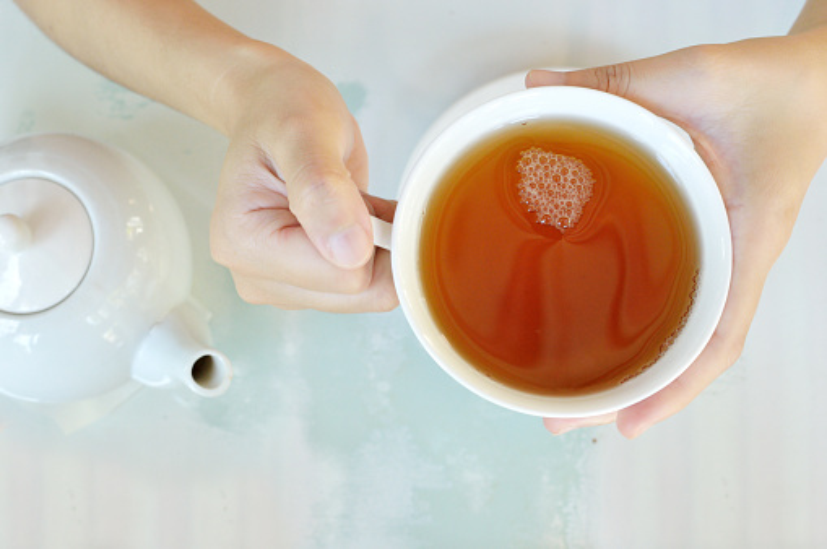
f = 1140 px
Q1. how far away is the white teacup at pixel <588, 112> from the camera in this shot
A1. It's about 0.335 meters away.

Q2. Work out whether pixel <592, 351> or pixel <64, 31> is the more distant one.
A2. Pixel <64, 31> is more distant.

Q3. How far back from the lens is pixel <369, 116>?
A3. Close to 0.463 meters.

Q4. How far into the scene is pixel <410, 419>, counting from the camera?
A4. Close to 0.443 meters.

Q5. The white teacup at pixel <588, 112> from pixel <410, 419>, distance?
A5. Close to 0.159 meters.

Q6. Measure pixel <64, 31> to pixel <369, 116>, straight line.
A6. 0.122 meters

